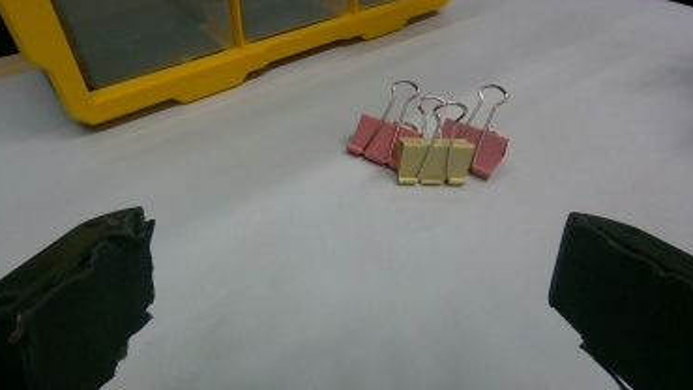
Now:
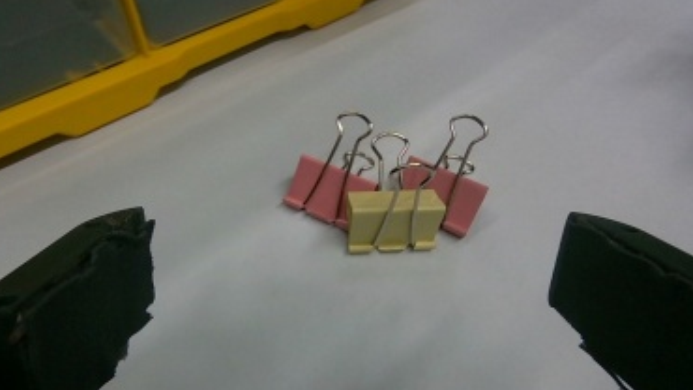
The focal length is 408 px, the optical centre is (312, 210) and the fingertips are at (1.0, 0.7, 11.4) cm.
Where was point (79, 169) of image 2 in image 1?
[187, 124]
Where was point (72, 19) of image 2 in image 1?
[182, 23]
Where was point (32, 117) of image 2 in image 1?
[158, 82]
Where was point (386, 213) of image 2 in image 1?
[428, 148]
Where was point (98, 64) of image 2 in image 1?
[203, 51]
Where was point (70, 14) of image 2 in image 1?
[181, 20]
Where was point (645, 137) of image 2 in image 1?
[646, 125]
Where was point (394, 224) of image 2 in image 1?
[434, 159]
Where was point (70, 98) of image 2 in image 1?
[183, 72]
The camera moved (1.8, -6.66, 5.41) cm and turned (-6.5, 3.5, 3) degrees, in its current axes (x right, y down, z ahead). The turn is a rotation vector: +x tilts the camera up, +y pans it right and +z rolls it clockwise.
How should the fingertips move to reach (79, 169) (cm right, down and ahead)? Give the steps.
Same point in image 1: (187, 124)
Lens distortion: small
With the camera's turn undone = (187, 124) rotated by (6.5, -3.5, -3) degrees = (149, 80)
Shift in y = 80 - 169 = -89 px
Pixels from centre = 80 - 210 = -130 px
Depth = (focal length * move down - pixels from centre * move ahead) / shift = (408 * (-6.66) - (-130) * 5.41) / (-89) = (-2717.28 - (-703.3)) / (-89) = -2013.98 / (-89) = 22.6 cm
Right of the camera = (x - centre x) * depth / focal length = (79 - 312) * 22.6 / 408 = -12.9 cm
Down from the camera = (y - centre y) * depth / focal length = (169 - 210) * 22.6 / 408 = -2.3 cm
Offset = (right, down, depth) - fingertips = (-12.9, -2.3, 22.6) - (1.0, 0.7, 11.4) = (-13.9, -3.0, 11.2) cm
Between the fingers? no
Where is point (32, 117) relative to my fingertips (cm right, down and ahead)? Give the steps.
Same point in image 1: (158, 82)
Lens distortion: small
With the camera's turn undone = (158, 82) rotated by (6.5, -3.5, -3) degrees = (113, 34)
Shift in y = 34 - 117 = -83 px
Pixels from centre = 34 - 210 = -176 px
Depth = (focal length * move down - pixels from centre * move ahead) / shift = (408 * (-6.66) - (-176) * 5.41) / (-83) = (-2717.28 - (-952.16)) / (-83) = -1765.12 / (-83) = 21.3 cm
Right of the camera ≈ -14.8 cm
Down from the camera ≈ -4.9 cm
Offset = (right, down, depth) - fingertips = (-14.8, -4.9, 21.3) - (1.0, 0.7, 11.4) = (-15.8, -5.6, 9.9) cm
Between the fingers? no
